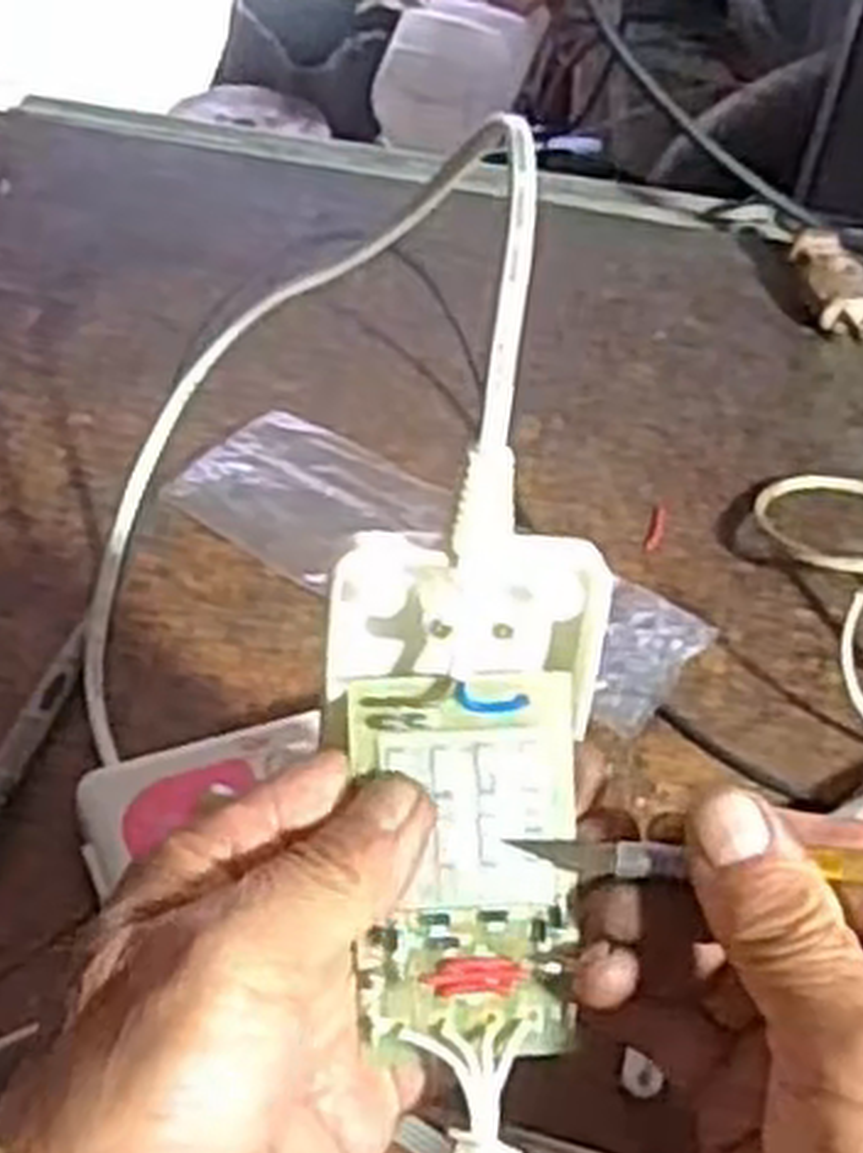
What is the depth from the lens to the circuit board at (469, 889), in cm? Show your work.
Opposite edges: (512, 673), (520, 1057)
Actual size parallel to the image plane ~ 8.5 cm
Size in pixels = sqrt((520 - 512)**2 + (1057 - 673)**2) = 384 px
Focal length ~ 1470 px
Depth = focal length * actual size / size in pixels = 1470 * 8.5 / 384 = 32.5 cm
